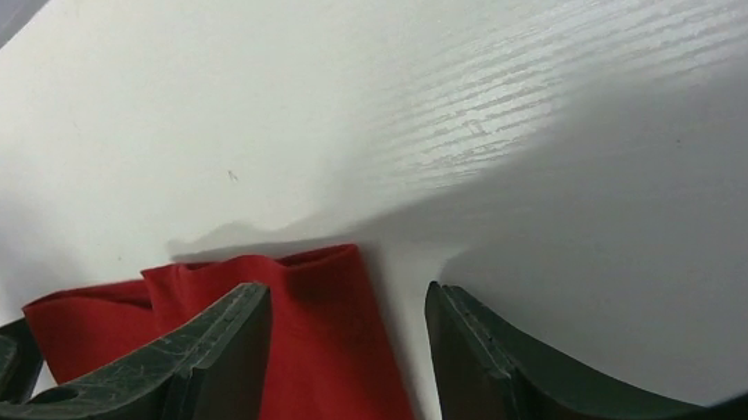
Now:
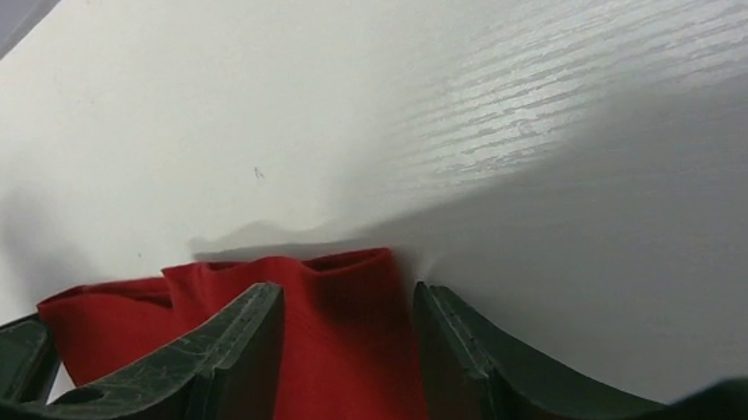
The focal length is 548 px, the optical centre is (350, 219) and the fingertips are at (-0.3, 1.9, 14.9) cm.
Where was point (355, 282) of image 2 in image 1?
[325, 276]
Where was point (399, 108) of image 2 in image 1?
[362, 111]
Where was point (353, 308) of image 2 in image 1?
[324, 302]
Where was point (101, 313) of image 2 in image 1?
[83, 316]
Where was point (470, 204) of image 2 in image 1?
[429, 200]
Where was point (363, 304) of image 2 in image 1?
[333, 298]
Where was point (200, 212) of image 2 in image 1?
[177, 215]
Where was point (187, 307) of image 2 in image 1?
[166, 307]
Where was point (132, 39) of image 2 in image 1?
[109, 48]
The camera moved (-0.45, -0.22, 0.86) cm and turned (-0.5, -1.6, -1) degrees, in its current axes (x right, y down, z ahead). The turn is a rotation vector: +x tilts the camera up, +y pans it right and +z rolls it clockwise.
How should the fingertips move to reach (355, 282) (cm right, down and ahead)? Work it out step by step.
Same point in image 1: (325, 276)
Lens distortion: small
Without the rotation = (325, 276) rotated by (0.5, 1.6, 1) degrees = (339, 271)
Disparity in x = 339 − 355 = -16 px
Pixels from centre = 339 − 350 = -11 px
Depth = (focal length × move right − pixels from centre × move ahead) ÷ disparity = (548 × (-0.45) − (-11) × 0.86) ÷ (-16) = (-246.6 − (-9.46)) ÷ (-16) = -237.14 ÷ (-16) = 14.8 cm
Right of the camera = (x − centre x) × depth ÷ focal length = (355 − 350) × 14.8 ÷ 548 = 0.1 cm
Down from the camera = (y − centre y) × depth ÷ focal length = (282 − 219) × 14.8 ÷ 548 = 1.7 cm
From the fingertips = (right, down, depth) − fingertips = (0.1, 1.7, 14.8) − (-0.3, 1.9, 14.9) = (0.4, -0.2, -0.1) cm
Between the fingers? yes
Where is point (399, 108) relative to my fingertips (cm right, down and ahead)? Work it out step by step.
Same point in image 1: (362, 111)
Lens distortion: small
Without the rotation = (362, 111) rotated by (0.5, 1.6, 1) degrees = (379, 106)
Disparity in x = 379 − 399 = -20 px
Pixels from centre = 379 − 350 = 29 px
Depth = (focal length × move right − pixels from centre × move ahead) ÷ disparity = (548 × (-0.45) − 29 × 0.86) ÷ (-20) = (-246.6 − 24.94) ÷ (-20) = -271.54 ÷ (-20) = 13.6 cm
Right of the camera = (x − centre x) × depth ÷ focal length = (399 − 350) × 13.6 ÷ 548 = 1.2 cm
Down from the camera = (y − centre y) × depth ÷ focal length = (108 − 219) × 13.6 ÷ 548 = -2.8 cm
From the fingertips = (right, down, depth) − fingertips = (1.2, -2.8, 13.6) − (-0.3, 1.9, 14.9) = (1.5, -4.7, -1.3) cm
Between the fingers? no
